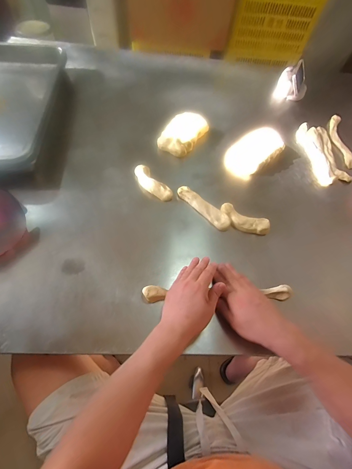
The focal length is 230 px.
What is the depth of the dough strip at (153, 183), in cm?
64.7
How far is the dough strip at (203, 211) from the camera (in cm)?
62.5
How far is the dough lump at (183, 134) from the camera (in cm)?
74.5
